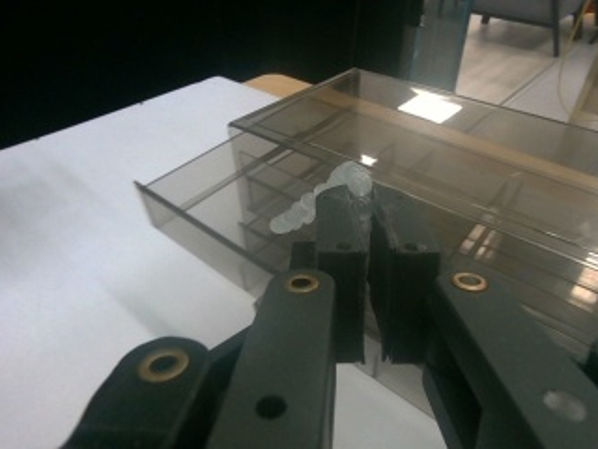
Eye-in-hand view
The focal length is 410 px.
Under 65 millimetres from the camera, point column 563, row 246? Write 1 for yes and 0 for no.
0
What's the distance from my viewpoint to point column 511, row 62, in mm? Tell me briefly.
Roughly 2615 millimetres from the viewpoint.
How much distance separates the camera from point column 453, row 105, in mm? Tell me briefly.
Around 260 millimetres.
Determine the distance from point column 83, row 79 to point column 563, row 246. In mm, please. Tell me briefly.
They're about 951 millimetres apart.
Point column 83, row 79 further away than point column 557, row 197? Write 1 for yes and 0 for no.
1
